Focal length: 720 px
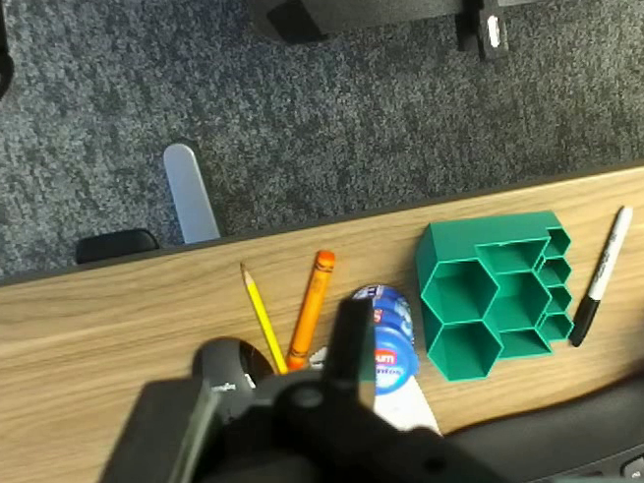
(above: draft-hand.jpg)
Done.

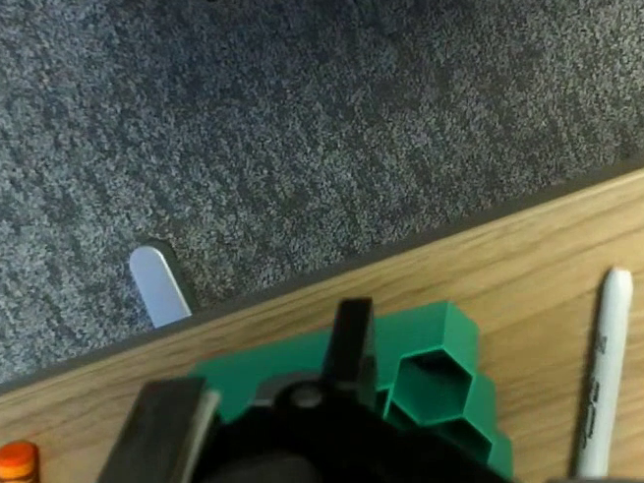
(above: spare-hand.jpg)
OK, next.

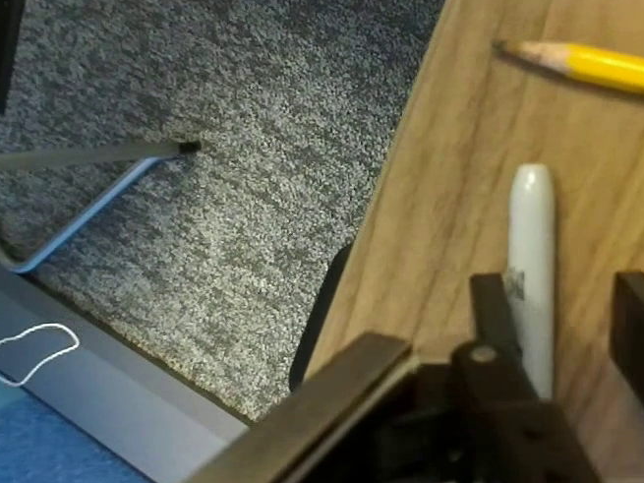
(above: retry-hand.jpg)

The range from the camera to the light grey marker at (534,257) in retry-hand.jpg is 16.2 cm.
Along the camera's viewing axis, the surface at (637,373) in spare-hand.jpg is 27.1 cm out.
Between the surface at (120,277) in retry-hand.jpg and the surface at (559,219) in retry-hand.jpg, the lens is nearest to the surface at (559,219) in retry-hand.jpg.
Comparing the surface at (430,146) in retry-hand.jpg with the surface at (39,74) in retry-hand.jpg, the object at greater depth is the surface at (39,74) in retry-hand.jpg.
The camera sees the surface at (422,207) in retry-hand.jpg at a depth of 18.9 cm.
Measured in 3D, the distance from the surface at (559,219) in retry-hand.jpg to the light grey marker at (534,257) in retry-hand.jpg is 1.4 cm.
